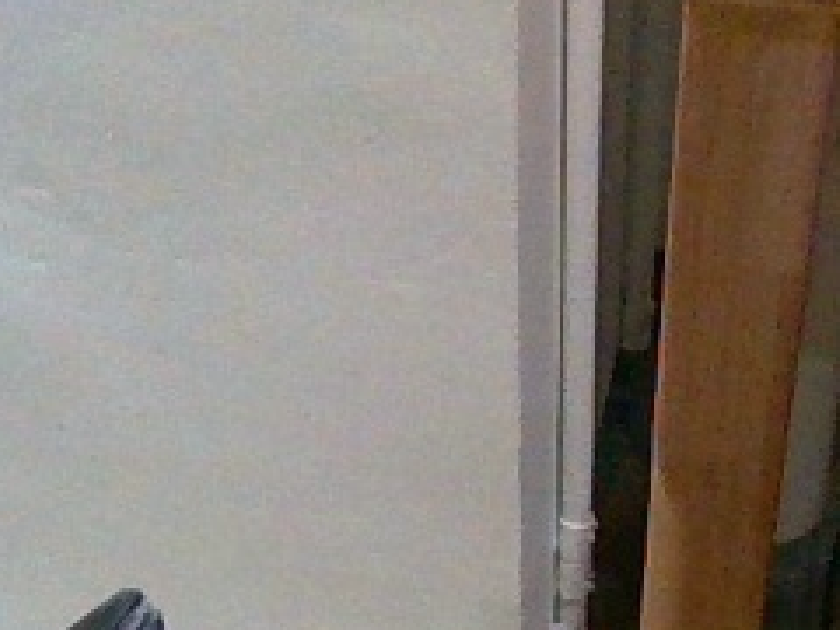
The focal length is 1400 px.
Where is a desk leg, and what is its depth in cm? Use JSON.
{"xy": [754, 64], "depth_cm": 34.4}
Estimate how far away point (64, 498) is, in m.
0.858
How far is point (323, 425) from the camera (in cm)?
80.2
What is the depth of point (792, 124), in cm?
35.2
